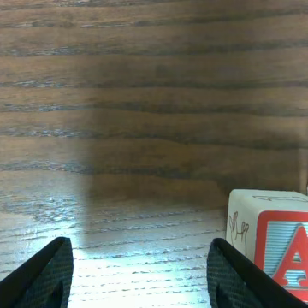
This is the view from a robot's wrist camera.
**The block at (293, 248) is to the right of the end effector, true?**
Yes

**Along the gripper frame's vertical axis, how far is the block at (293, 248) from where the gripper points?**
Up: 7 mm

